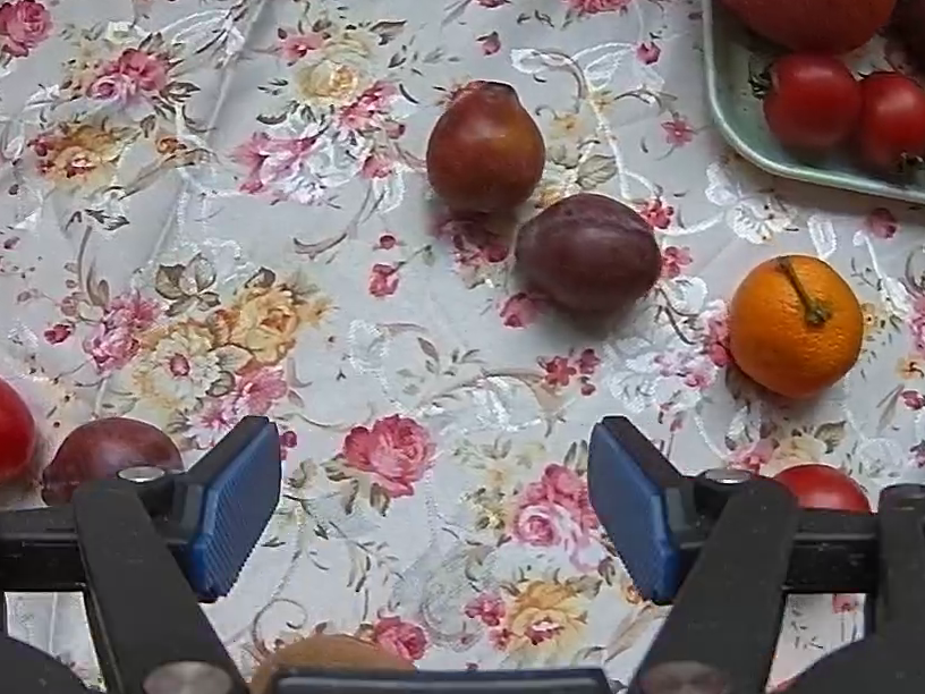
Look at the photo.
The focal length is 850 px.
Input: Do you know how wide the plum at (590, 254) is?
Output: 3.8 cm
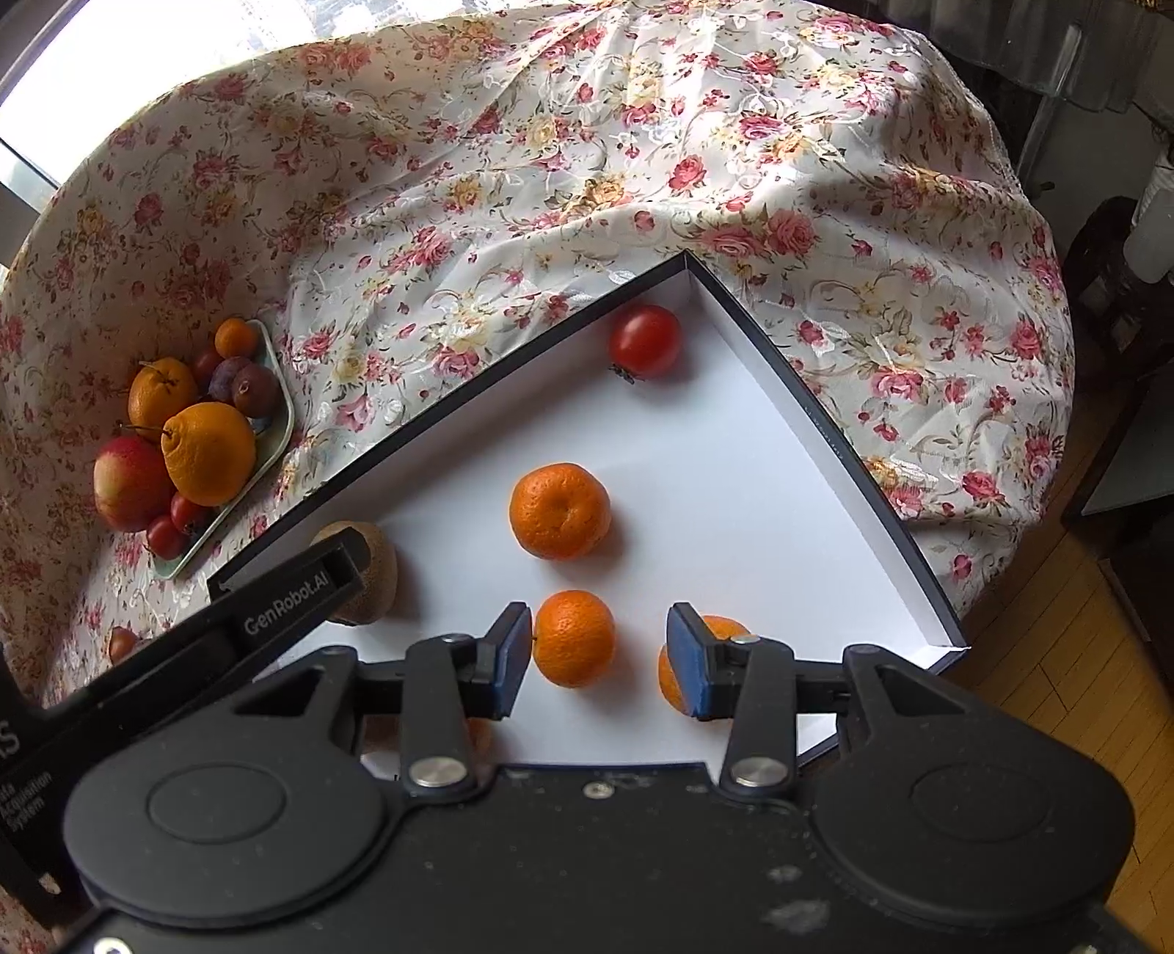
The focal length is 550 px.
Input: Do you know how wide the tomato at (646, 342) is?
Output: 3.3 cm
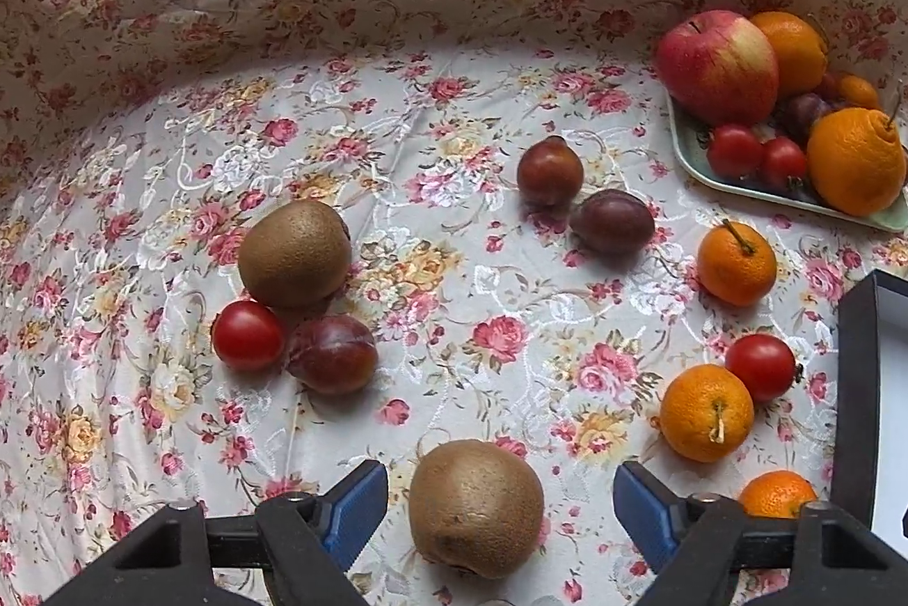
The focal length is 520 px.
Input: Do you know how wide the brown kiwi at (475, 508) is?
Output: 5.2 cm
